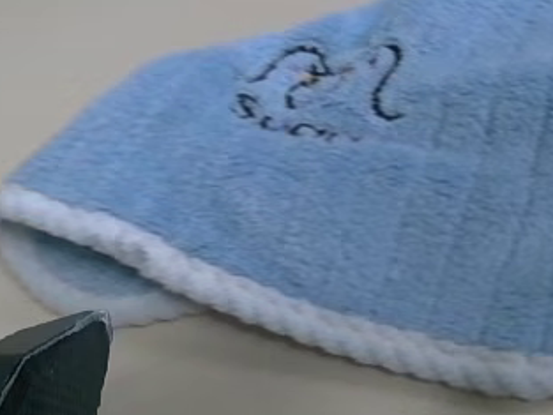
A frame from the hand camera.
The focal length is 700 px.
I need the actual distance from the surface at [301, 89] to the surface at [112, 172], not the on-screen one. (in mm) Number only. 60
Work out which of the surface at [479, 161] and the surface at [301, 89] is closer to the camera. surface at [479, 161]
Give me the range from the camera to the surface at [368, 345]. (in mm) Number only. 146
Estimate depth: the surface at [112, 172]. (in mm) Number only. 185
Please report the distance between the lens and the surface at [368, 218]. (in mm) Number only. 168
